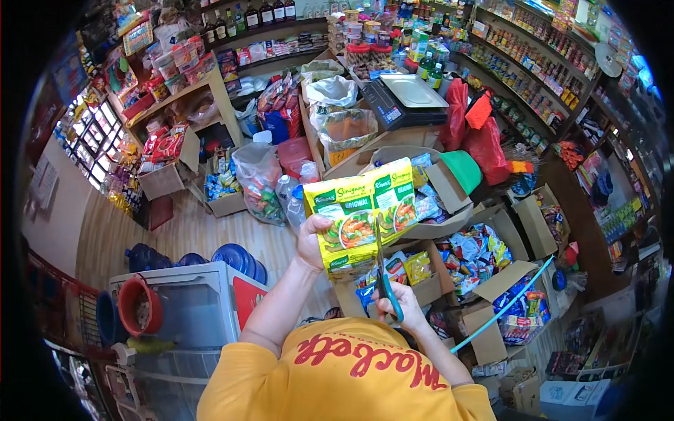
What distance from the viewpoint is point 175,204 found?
1407 mm

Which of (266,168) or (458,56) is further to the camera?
(458,56)

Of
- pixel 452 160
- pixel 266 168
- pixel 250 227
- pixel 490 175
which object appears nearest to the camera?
pixel 490 175

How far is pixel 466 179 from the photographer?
0.834 metres

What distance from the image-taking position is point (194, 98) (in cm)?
121.4

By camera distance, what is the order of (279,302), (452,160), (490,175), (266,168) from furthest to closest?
(266,168) > (452,160) > (490,175) > (279,302)

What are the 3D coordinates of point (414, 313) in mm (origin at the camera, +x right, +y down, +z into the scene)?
(113, 179, 328)

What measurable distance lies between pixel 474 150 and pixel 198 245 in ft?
6.221

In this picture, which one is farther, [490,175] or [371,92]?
[371,92]

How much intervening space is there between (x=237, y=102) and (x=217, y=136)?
34.9 cm

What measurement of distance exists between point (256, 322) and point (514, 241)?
147.1cm

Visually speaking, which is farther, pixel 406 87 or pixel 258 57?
pixel 258 57

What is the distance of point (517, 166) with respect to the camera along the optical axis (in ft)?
2.234

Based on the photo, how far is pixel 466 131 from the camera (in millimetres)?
843

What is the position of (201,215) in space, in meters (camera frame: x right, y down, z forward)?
(-1.228, 0.056, 1.495)

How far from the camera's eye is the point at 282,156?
1.439 metres

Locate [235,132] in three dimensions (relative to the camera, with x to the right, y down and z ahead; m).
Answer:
(-0.948, -0.643, 1.534)

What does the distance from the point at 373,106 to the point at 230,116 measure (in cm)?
122.4

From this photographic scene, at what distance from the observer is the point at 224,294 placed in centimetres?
55.6

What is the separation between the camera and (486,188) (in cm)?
88.0

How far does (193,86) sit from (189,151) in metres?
0.491

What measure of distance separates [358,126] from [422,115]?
15.69 inches

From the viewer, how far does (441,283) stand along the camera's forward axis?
3.191 ft
